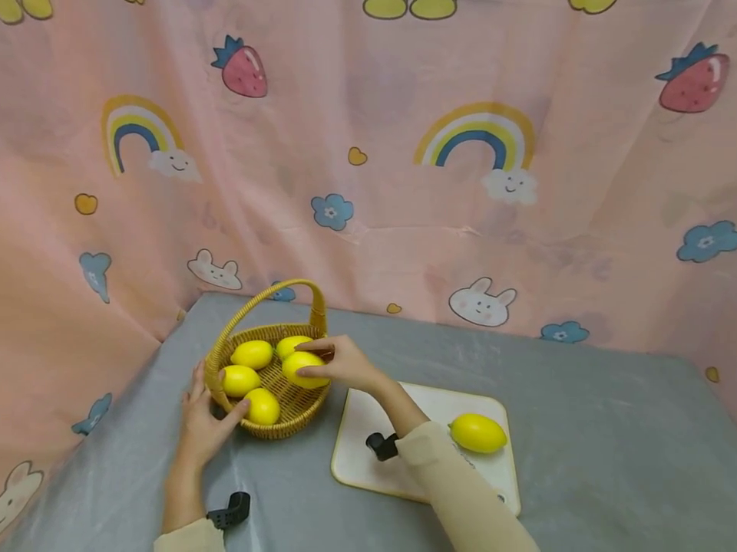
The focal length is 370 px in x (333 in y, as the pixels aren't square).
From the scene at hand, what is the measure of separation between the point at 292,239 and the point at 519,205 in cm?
41.0

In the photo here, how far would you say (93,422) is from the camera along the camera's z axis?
539 mm

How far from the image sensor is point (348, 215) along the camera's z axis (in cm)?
67.2

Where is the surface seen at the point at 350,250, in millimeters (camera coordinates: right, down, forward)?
(-36, -55, 726)

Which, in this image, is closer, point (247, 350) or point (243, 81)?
point (243, 81)

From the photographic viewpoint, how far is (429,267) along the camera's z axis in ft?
2.447

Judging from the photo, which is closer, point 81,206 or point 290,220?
point 81,206

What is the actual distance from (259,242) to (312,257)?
112 mm

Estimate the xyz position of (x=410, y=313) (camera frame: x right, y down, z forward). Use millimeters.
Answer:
(88, 89, 801)

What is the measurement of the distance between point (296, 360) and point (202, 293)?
0.412 m

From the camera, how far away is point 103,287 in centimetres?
50.3

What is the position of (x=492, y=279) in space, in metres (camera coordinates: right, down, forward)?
(0.237, 0.008, 0.745)

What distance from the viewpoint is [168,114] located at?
57.5 centimetres

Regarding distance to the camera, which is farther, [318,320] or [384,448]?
[318,320]

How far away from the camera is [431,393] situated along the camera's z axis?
0.659 meters

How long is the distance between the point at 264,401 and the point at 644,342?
0.702 m

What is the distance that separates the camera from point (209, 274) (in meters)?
0.801

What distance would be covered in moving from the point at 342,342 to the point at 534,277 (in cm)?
41.2

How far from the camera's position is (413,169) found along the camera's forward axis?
0.642 m

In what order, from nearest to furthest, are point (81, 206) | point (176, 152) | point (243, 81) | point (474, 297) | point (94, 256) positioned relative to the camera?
1. point (81, 206)
2. point (94, 256)
3. point (243, 81)
4. point (176, 152)
5. point (474, 297)

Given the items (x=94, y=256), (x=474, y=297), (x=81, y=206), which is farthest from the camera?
(x=474, y=297)

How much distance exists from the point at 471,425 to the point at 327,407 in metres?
0.226

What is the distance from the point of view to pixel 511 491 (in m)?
0.535
